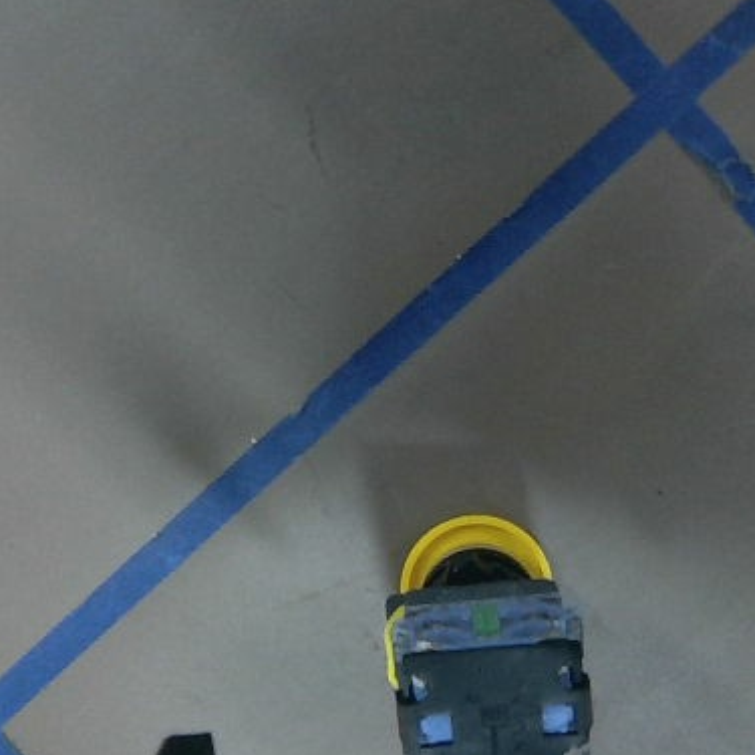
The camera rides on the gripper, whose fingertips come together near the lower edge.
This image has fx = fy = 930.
- TCP vertical move in camera frame for the tipped yellow button at (x=482, y=663): up
- fingertip plane to the tipped yellow button at (x=482, y=663) (centimetres): 1
